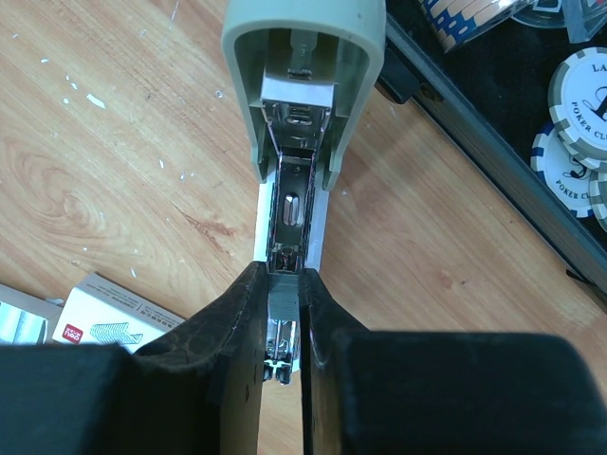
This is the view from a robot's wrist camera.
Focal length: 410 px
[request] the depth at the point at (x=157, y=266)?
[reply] Measured from the camera, the point at (x=157, y=266) is 192 mm away.
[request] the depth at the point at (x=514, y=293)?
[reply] Measured from the camera, the point at (x=514, y=293) is 193 mm away.
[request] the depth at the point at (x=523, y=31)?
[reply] Measured from the camera, the point at (x=523, y=31) is 143 mm away.
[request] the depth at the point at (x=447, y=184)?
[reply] Measured from the camera, the point at (x=447, y=184) is 181 mm away.
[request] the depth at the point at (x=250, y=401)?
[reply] Measured from the camera, the point at (x=250, y=401) is 97 mm away.
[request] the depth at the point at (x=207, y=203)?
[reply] Measured from the camera, the point at (x=207, y=203) is 185 mm away.
